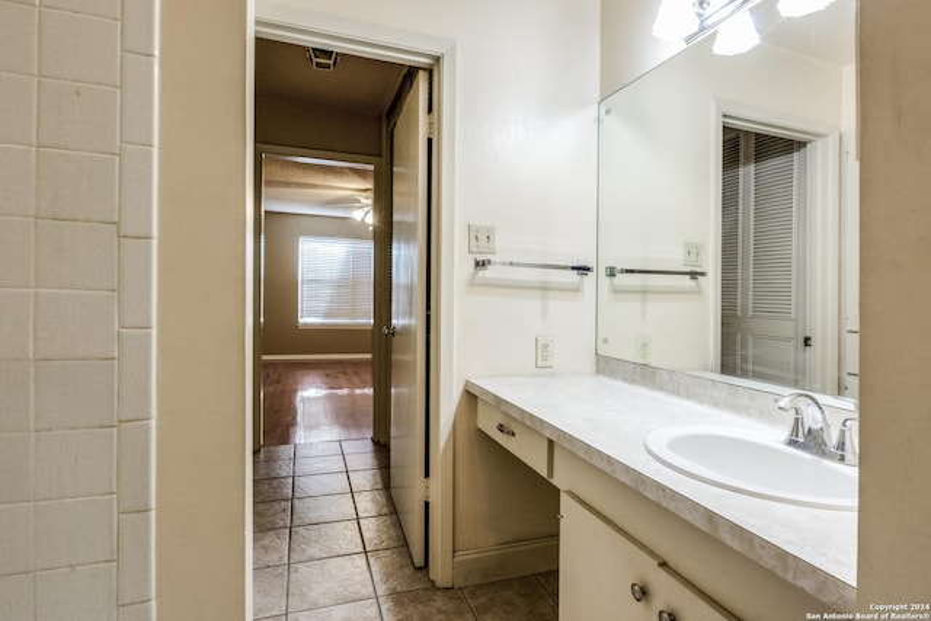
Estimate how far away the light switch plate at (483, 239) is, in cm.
172.5
